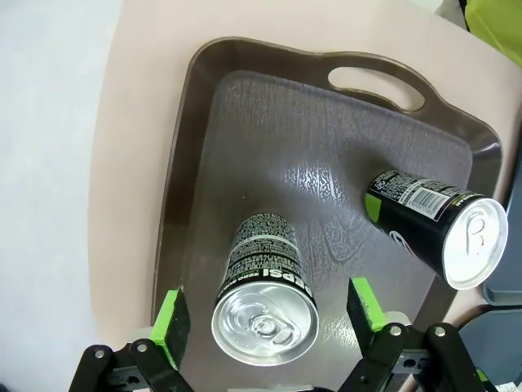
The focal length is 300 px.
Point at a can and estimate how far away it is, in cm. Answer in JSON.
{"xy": [265, 318], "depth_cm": 13.1}
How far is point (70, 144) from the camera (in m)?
0.230
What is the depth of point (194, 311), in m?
0.266
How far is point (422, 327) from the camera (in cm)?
26.8
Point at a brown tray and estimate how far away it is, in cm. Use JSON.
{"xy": [210, 193], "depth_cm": 23.9}
